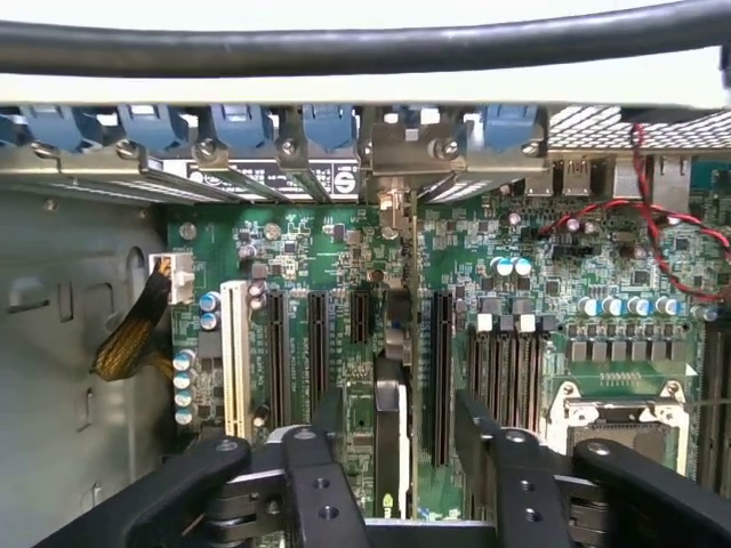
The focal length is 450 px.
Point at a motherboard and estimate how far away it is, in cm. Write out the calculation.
Location: (562, 325)
Endpoints: (176, 370), (703, 341)
Apparent size = √((703 - 176)² + (370 - 341)²) = 528 px
Real size ≈ 27.0 cm
Distance = focal length · real size / apparent size = 450 · 27.0 / 528 = 23.0 cm
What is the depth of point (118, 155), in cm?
11.1
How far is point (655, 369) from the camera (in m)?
0.232
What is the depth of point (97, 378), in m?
0.178
